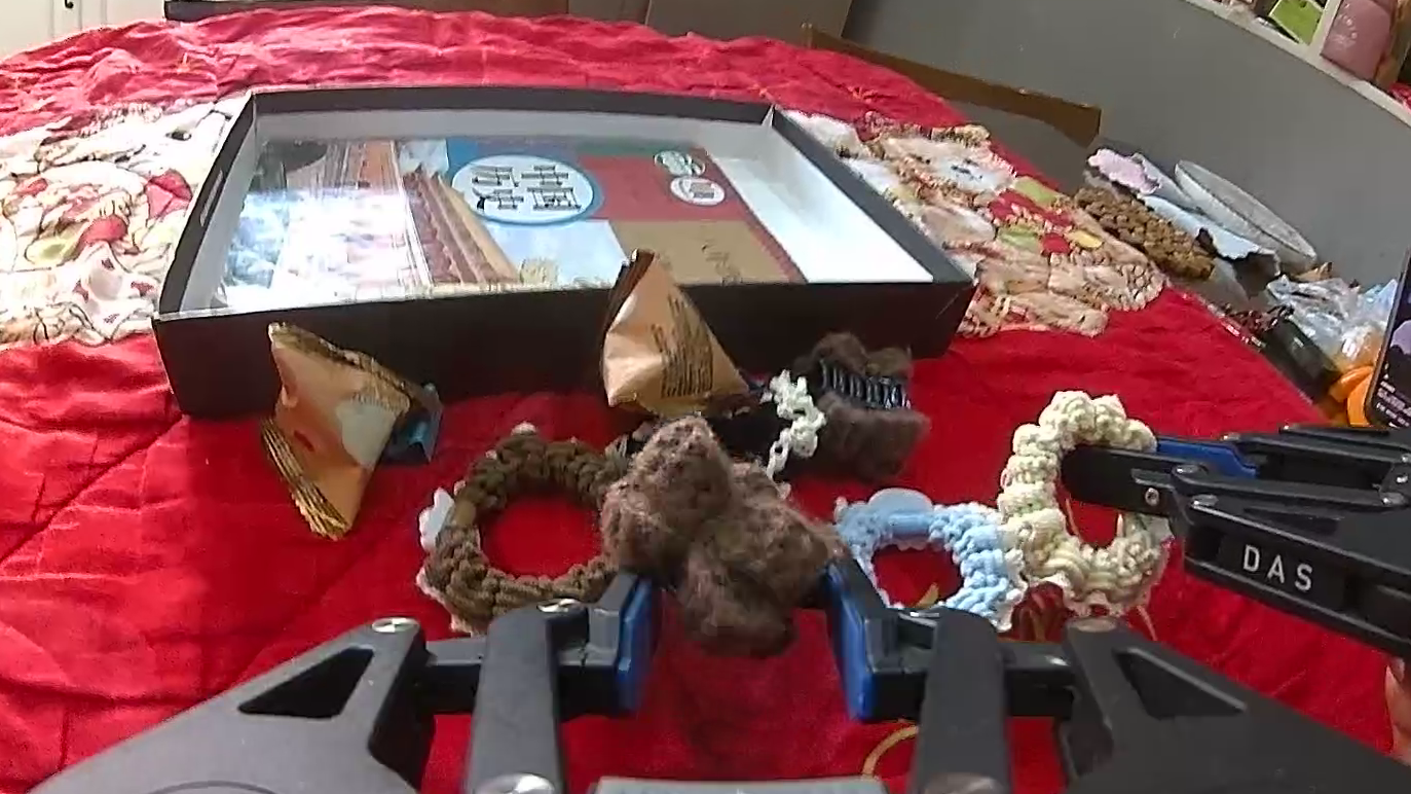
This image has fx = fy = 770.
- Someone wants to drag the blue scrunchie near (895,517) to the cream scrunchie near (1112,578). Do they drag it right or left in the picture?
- Right.
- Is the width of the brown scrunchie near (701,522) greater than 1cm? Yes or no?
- Yes.
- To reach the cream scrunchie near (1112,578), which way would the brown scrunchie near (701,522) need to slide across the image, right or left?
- Right.
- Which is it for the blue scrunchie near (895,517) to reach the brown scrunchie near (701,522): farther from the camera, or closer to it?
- Closer.
